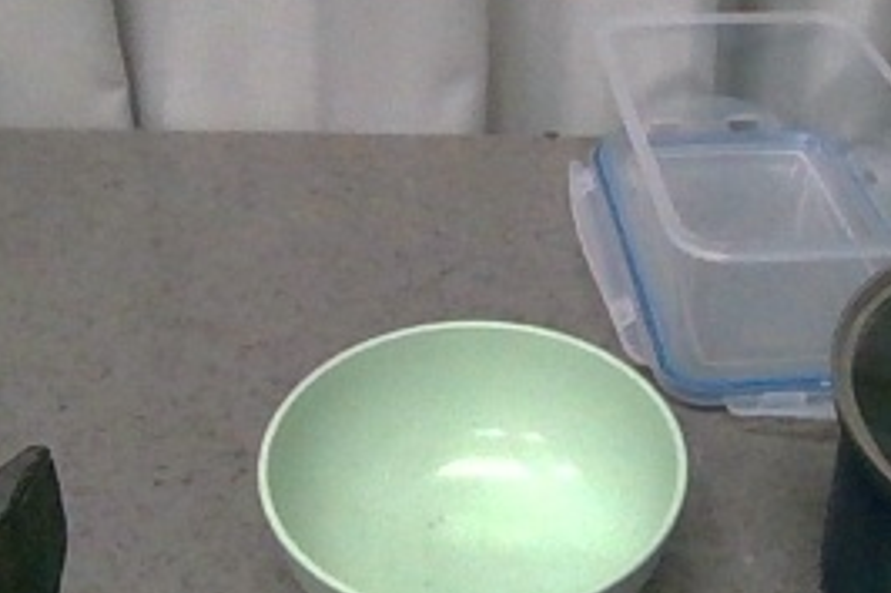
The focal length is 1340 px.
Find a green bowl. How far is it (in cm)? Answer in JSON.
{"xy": [470, 480], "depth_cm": 48.2}
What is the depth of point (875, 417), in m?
0.382
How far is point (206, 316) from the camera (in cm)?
59.0
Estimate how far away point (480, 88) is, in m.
0.726
